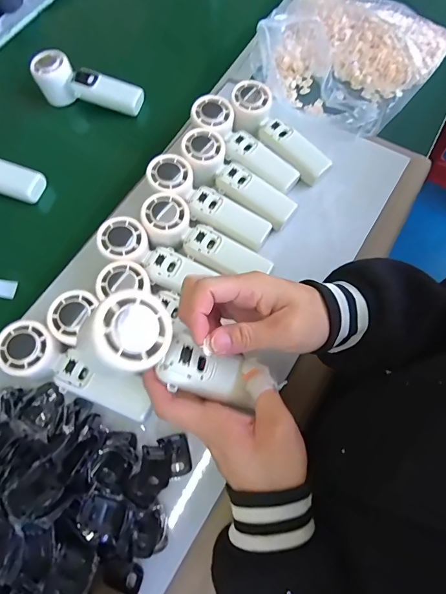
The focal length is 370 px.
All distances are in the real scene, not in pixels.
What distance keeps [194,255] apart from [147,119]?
0.77 metres

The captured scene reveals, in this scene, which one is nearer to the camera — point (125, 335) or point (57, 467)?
point (125, 335)

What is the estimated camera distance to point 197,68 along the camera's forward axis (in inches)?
39.87

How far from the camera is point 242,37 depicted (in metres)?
0.94

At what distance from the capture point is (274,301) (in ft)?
0.89

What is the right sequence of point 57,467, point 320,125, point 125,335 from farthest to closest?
point 320,125
point 57,467
point 125,335

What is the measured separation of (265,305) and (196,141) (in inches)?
11.06

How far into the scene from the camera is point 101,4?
81.1 centimetres

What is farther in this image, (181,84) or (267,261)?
(181,84)

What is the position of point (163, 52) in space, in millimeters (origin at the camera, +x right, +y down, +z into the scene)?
(-155, -634, 951)

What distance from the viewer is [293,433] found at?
264mm

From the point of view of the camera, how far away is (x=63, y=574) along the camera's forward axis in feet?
1.01

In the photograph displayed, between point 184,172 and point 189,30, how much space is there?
740 millimetres

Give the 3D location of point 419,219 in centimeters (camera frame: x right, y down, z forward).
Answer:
(70.8, -27.8, 132.0)

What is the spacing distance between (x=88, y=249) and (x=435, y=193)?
124.0 cm

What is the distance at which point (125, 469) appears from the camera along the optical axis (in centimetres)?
35.8

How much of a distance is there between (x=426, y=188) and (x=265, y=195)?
104.6 cm

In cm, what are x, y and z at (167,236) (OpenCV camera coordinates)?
(-6.4, -7.0, 42.4)

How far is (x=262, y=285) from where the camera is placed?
0.27 meters

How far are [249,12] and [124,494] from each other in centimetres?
101.5

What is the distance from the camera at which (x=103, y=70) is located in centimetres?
91.1

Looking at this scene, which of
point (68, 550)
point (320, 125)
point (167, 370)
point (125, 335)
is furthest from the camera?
point (320, 125)

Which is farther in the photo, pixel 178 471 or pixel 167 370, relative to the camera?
pixel 178 471
